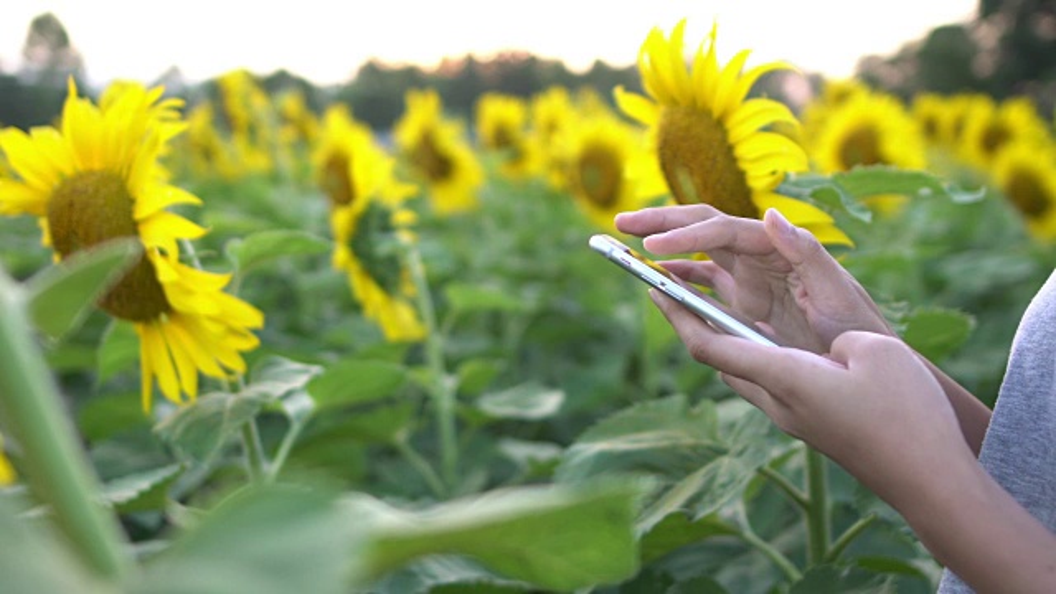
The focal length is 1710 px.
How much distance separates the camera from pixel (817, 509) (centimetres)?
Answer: That's 131 cm.
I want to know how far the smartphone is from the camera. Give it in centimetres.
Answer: About 107 cm.
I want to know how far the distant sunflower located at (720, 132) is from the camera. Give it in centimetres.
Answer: It's 138 cm away.
